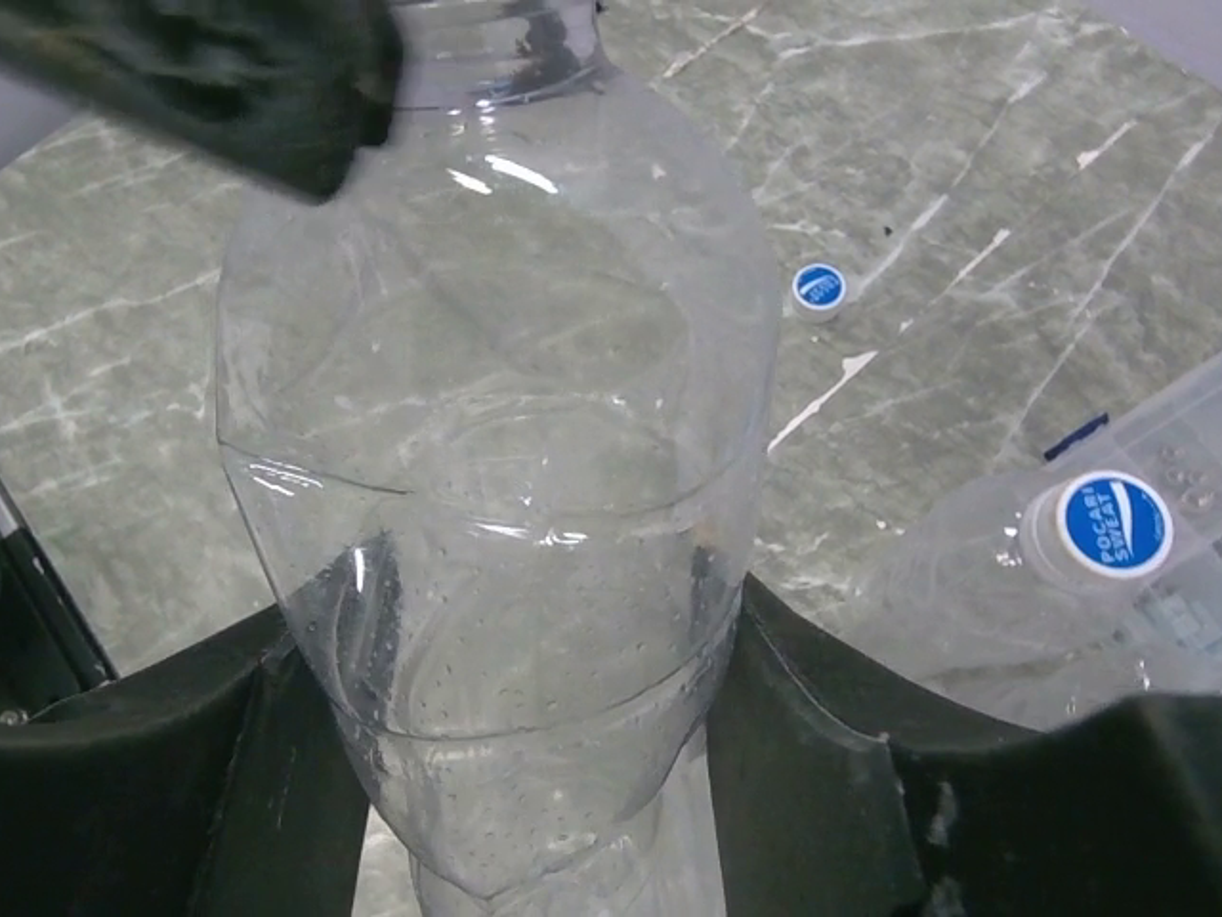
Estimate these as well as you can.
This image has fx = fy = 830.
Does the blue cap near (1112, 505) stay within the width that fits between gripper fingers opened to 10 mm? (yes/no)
no
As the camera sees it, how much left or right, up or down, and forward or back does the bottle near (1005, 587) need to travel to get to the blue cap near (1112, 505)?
11 mm to the right; 27 mm up; 34 mm back
